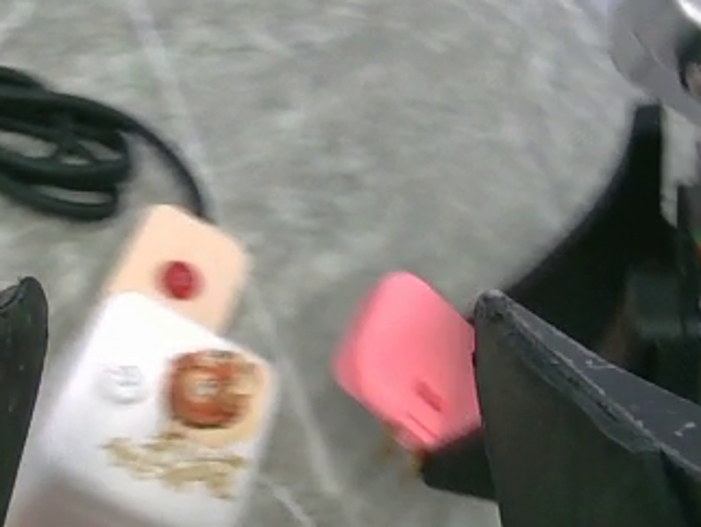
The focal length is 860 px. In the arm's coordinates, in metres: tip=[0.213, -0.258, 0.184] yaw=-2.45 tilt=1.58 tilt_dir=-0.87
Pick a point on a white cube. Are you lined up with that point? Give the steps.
White cube: at (155, 410)
Going straight down, the gripper lands at: (109, 470)
Error right in the picture ≈ 0.009 m
Error up in the picture ≈ 0.017 m
Picture right, in the arm's axes = (cos(yaw), sin(yaw)) = (cos(-2.45), sin(-2.45)) = (-0.770, -0.638)
Picture up, in the arm's axes = (-sin(yaw), cos(yaw)) = (0.638, -0.770)
Move = error right * picture right + error up * picture up = 0.009 * (-0.770, -0.638) + 0.017 * (0.638, -0.770) = (0.004, -0.019) m
New position = tip + move = (0.213, -0.258) + (0.004, -0.019) = (0.217, -0.277) m
Distance to move = sqrt(0.004^2 + (-0.019)^2) = 0.019 m
Lined up (within 0.02 m)? 0.019 < 0.02, so yes
